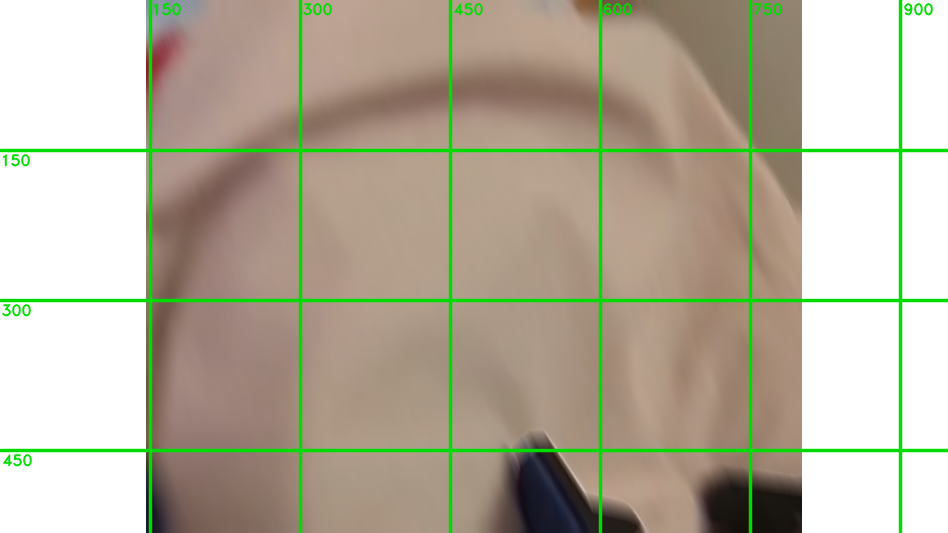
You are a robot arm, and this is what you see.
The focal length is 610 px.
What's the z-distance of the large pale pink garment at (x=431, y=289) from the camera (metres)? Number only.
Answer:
0.118
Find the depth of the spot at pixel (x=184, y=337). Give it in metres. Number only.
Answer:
0.107
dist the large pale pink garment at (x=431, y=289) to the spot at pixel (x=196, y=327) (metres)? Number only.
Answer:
0.045
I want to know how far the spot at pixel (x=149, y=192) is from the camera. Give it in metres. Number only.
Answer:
0.111
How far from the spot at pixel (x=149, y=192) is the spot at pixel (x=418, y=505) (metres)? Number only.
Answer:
0.081
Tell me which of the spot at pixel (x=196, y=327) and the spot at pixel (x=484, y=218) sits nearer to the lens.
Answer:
spot at pixel (x=196, y=327)
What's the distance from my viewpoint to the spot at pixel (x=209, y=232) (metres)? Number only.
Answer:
0.113
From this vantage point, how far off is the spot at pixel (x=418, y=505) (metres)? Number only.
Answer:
0.103
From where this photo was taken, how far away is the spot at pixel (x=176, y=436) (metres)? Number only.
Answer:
0.101
